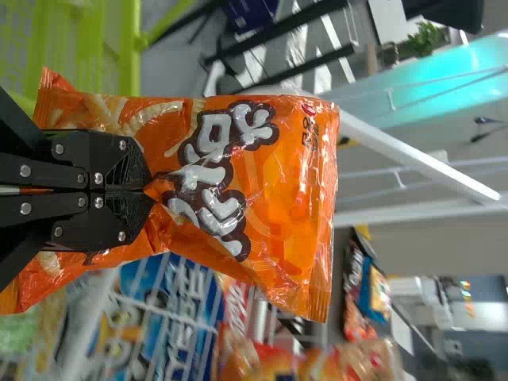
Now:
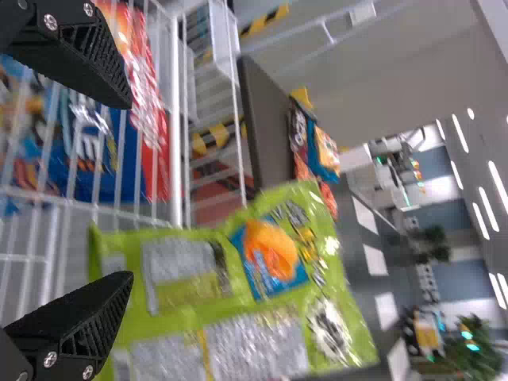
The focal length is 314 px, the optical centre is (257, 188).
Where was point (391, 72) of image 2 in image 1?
[458, 226]
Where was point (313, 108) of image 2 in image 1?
[372, 238]
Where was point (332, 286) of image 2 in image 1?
out of view
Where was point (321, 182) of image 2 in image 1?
[368, 324]
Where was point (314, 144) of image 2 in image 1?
[368, 284]
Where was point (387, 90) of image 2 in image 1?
[451, 239]
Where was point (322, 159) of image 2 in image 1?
[374, 303]
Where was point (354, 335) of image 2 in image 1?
out of view
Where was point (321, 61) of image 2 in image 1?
[387, 199]
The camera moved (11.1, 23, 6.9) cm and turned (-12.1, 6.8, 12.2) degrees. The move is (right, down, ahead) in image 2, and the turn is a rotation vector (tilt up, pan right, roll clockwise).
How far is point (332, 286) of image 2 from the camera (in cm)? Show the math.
In image 1: out of view, so can't triangulate
Depth by eye ≈ 26.4 cm
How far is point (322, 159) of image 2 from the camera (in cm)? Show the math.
In image 1: (374, 303)
Lens distortion: small
Without the rotation = (374, 303) rotated by (12.1, -6.8, -12.2) degrees = (342, 209)
Disparity in y = 209 - 159 = 50 px
Pixels from centre = 209 - 188 = 21 px
Depth = (focal length * move down - pixels from centre * move ahead) / disparity = (314 * 23 - 21 * 6.9) / 50 = (7222 - 144.9) / 50 = 7077.1 / 50 = 141.5 cm
